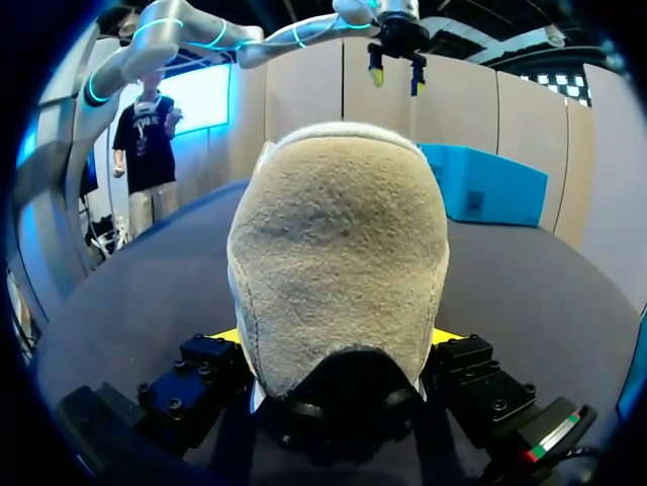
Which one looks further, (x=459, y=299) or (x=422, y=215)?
(x=459, y=299)

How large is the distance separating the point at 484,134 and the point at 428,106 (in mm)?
574

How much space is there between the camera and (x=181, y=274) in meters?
0.193

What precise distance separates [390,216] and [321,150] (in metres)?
0.028

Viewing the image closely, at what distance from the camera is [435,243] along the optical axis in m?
0.067

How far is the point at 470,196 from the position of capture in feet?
1.080

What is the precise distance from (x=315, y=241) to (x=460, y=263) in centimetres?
22.0

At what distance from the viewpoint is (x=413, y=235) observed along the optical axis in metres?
0.064

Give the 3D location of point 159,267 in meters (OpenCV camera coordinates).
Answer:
(-0.230, 0.024, 0.203)

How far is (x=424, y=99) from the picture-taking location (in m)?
1.360

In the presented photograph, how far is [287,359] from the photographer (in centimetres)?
6.4

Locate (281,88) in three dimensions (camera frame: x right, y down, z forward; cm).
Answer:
(-49.1, -140.2, 142.8)

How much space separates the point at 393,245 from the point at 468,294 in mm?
159

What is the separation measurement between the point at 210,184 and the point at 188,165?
329 millimetres

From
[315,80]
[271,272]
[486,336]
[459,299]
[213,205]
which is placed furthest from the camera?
[315,80]

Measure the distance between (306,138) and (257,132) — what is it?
2029mm

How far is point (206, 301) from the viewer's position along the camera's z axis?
0.526ft

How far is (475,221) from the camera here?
1.155 feet

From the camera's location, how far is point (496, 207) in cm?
33.9

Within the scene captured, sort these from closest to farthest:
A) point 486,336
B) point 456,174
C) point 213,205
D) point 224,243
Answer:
point 486,336
point 224,243
point 456,174
point 213,205

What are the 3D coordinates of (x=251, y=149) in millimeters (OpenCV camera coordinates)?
(-808, -931, 1718)

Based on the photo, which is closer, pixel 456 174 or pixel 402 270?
pixel 402 270

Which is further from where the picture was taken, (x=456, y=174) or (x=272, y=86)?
(x=272, y=86)
